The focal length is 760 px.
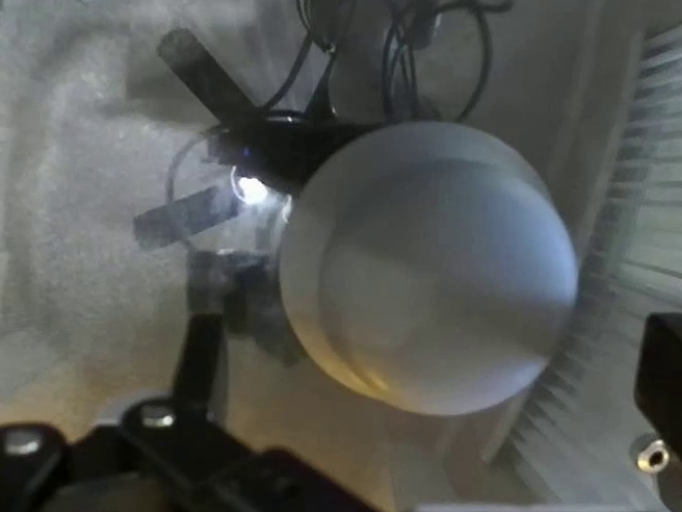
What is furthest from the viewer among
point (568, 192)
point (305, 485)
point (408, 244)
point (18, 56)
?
point (568, 192)

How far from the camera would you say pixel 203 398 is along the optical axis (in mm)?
122

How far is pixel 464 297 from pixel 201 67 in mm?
94

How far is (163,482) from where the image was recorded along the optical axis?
102mm

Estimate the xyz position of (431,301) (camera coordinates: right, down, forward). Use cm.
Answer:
(1.8, 0.9, 15.4)

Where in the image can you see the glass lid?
(92, 207)

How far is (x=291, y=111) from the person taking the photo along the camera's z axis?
20.0 centimetres

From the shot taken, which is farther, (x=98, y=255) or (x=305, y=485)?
(x=98, y=255)

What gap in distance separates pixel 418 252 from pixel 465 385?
1.15 inches

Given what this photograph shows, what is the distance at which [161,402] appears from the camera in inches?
4.60

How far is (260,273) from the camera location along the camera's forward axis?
8.09 inches

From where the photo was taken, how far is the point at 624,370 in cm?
21.8

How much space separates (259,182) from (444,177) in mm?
65

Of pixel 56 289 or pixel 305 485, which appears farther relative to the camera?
pixel 56 289

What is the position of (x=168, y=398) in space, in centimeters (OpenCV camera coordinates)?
(-2.7, 2.2, 11.8)

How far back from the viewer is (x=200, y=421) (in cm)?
11.3

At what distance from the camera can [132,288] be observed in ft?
0.670

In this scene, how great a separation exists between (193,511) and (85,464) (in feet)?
0.077
